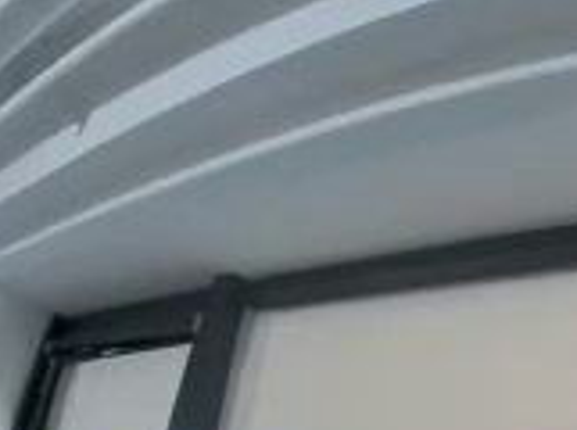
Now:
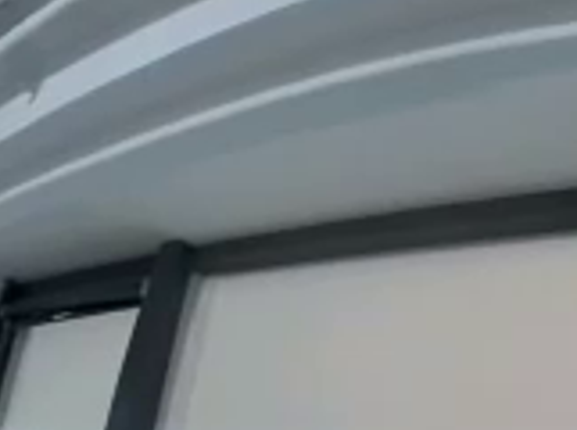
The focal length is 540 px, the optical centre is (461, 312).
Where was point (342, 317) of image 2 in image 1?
[407, 351]
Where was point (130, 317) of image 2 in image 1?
[182, 352]
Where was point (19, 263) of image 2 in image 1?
[66, 298]
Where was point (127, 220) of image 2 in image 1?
[178, 253]
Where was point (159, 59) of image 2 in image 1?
[212, 87]
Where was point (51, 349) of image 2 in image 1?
[100, 384]
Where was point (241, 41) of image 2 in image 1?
[299, 67]
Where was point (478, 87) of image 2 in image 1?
[555, 109]
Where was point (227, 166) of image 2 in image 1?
[286, 197]
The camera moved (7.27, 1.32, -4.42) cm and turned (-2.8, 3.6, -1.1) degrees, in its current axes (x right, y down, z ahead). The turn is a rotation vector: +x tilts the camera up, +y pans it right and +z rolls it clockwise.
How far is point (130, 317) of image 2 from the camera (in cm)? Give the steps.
Same point in image 1: (182, 352)
Lens distortion: too large to triangulate
Estimated depth ~ 132.6 cm
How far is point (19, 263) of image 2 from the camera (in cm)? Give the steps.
Same point in image 1: (66, 298)
Lens distortion: too large to triangulate
Estimated depth ~ 146.2 cm
